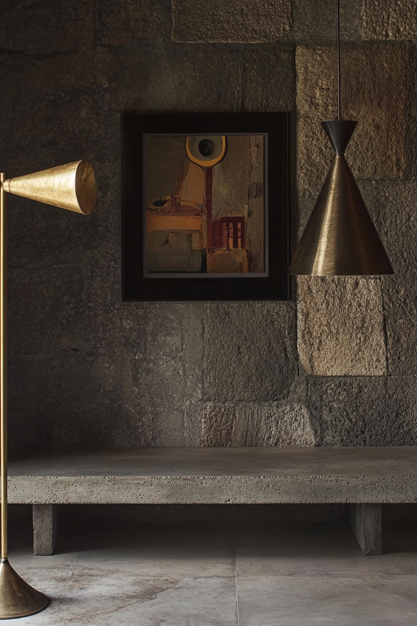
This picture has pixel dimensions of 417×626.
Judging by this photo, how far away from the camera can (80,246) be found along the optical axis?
130 inches

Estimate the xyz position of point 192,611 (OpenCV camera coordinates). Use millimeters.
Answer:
(-49, 931, 2558)

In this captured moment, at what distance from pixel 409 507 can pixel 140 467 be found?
1168 mm

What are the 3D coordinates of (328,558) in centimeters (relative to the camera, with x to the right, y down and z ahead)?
(44, 90, 298)

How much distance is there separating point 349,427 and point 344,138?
3.94ft

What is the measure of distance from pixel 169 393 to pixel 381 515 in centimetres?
96

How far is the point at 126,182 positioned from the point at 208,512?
1410mm

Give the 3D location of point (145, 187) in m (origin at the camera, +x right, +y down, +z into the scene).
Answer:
(-0.26, -0.51, 3.27)

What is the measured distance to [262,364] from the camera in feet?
10.9

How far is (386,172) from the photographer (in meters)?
3.25

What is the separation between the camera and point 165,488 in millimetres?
2893

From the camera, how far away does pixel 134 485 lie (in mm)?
2890

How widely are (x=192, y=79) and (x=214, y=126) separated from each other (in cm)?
22

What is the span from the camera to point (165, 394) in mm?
3334

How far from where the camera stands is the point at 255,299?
3295 millimetres

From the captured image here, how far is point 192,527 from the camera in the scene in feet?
10.9

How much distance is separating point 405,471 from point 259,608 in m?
0.74

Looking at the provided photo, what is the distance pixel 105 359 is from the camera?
333 cm
